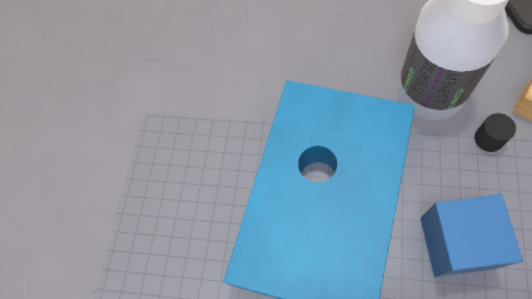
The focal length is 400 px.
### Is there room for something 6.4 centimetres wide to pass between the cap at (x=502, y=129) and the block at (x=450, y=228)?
No

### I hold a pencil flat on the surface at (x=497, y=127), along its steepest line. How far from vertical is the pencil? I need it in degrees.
90

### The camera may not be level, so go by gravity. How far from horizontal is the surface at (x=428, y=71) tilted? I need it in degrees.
90

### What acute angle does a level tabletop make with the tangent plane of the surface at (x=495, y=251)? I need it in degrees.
0

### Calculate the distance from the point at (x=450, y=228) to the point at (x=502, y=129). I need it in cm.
8.4

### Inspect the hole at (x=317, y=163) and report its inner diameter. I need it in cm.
2.4

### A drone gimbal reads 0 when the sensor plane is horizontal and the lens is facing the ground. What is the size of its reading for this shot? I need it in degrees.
25

